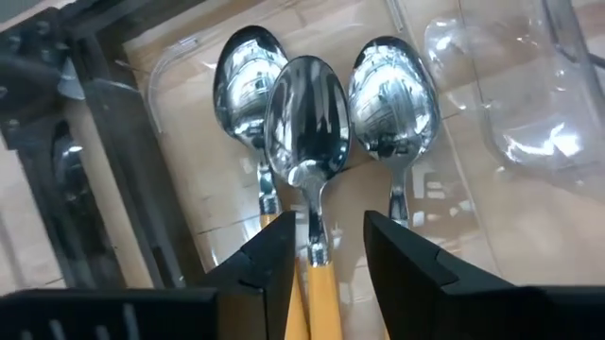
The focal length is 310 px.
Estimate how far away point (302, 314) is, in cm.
15.4
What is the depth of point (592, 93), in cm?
13.4
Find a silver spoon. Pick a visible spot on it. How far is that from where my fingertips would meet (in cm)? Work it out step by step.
Where the fingertips would meet: at (332, 225), depth ≈ 11.0 cm
Silver spoon: at (395, 117), depth ≈ 13.1 cm
Forward = object depth - fingertip depth = 13.1 - 11.0 = 2.1 cm
Right of the fingertips ≈ 2.9 cm
Down from the fingertips ≈ -4.3 cm
Straight-line distance = sqrt(forward^2 + right^2 + down^2) = sqrt(2.1^2 + 2.9^2 + (-4.3)^2) = 5.6 cm
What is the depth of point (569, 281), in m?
0.143
